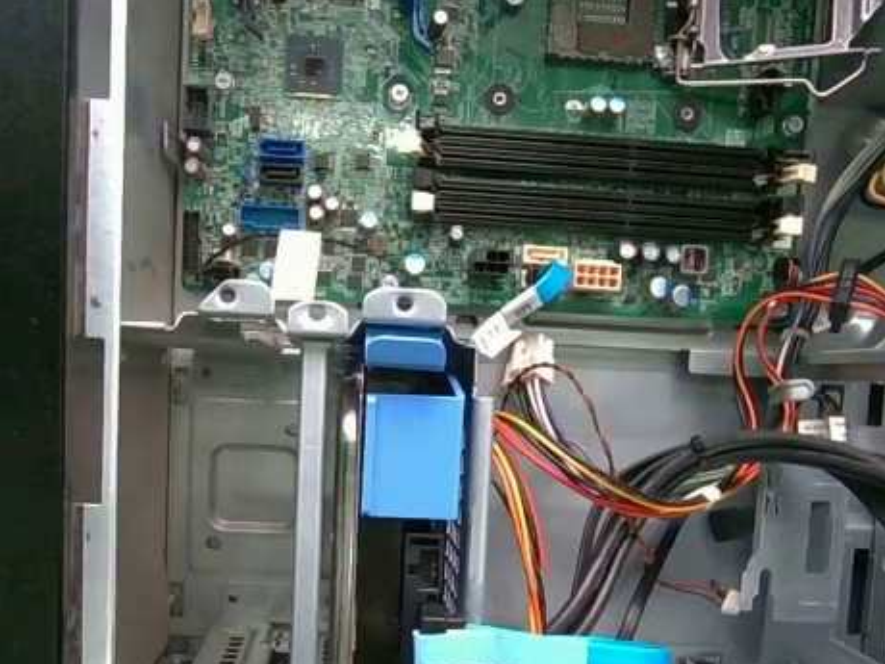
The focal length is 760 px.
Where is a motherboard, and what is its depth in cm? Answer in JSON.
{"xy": [472, 126], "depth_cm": 28.8}
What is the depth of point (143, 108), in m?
0.235
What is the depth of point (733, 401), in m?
0.320
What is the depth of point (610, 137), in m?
0.291
